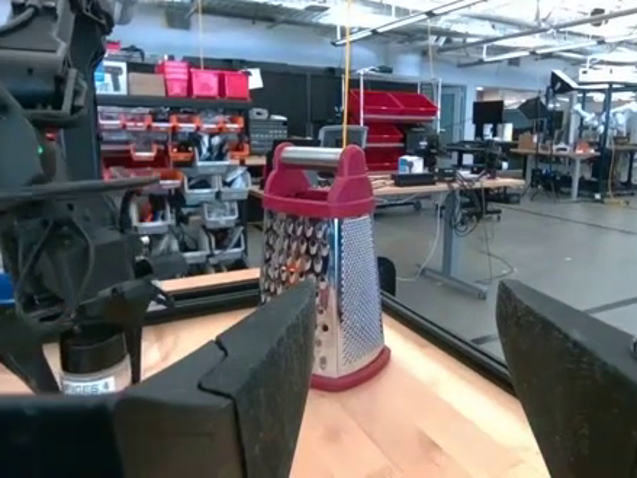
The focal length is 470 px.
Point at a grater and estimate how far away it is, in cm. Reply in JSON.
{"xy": [324, 266], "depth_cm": 47.3}
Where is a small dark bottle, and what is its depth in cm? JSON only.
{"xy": [93, 362], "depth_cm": 34.3}
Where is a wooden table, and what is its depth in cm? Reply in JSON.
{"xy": [422, 420], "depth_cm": 43.4}
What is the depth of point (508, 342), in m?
0.098
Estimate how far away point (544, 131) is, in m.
5.761
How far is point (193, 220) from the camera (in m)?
2.247
